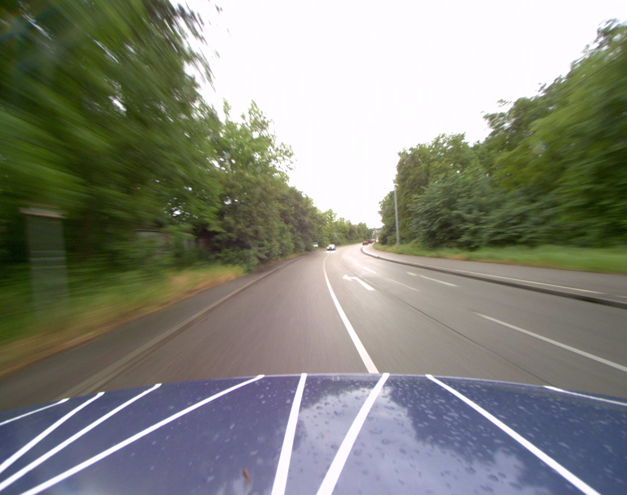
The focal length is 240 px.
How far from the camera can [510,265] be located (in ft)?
40.4

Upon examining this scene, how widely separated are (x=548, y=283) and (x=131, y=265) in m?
13.0

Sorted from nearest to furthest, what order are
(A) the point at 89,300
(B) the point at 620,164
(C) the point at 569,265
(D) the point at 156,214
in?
(A) the point at 89,300, (D) the point at 156,214, (C) the point at 569,265, (B) the point at 620,164

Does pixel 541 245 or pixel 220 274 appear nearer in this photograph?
pixel 220 274

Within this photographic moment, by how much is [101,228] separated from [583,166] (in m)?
21.0

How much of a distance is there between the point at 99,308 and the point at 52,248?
8.02ft

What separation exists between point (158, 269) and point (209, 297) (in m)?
1.86

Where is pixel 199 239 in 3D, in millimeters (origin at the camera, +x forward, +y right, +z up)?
(16980, -8120, 565)

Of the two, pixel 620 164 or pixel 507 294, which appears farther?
pixel 620 164

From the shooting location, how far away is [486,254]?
14.7 m

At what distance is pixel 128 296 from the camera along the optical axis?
5.59m

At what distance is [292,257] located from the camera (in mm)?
31132

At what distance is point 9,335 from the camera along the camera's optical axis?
10.9ft

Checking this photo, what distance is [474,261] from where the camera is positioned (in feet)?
49.5

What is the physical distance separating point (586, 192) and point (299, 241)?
28.4m

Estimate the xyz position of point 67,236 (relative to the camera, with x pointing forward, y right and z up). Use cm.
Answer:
(592, -624, 28)

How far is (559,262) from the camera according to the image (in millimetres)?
10087

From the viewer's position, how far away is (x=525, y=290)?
7.75m

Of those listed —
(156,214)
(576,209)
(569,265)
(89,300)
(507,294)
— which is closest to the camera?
(89,300)

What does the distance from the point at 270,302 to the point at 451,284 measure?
715 centimetres

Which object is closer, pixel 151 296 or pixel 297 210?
pixel 151 296

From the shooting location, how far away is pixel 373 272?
15.1 meters

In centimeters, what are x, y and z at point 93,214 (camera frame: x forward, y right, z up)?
(565, -529, 78)
